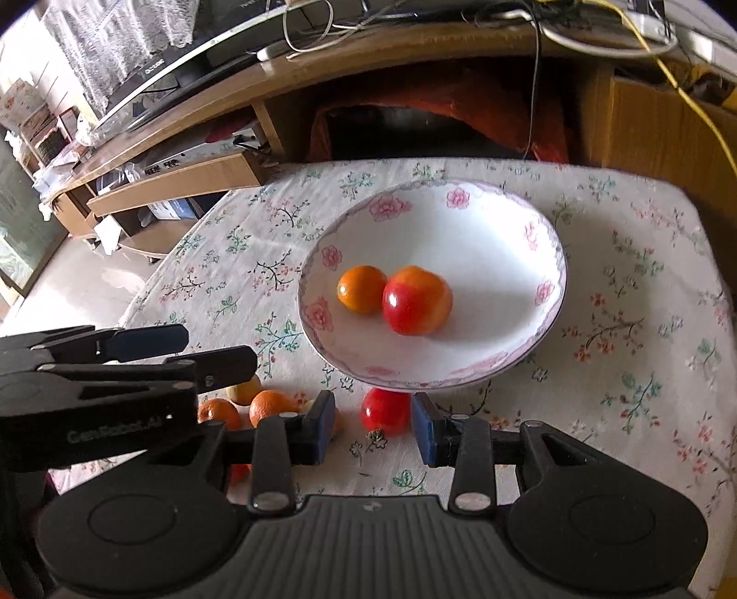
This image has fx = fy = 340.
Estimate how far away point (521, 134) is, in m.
0.357
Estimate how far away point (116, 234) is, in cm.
83.2
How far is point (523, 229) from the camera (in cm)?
22.6
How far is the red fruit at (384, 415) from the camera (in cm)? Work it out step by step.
True span ~ 2.4 cm
Endpoints: (382, 433), (389, 391)
Span in the image = sqrt((389 - 382)**2 + (433 - 391)**2) = 43 px
Distance from the camera = focal length * true span / span in the image = 340 * 2.4 / 43 = 19.0 cm
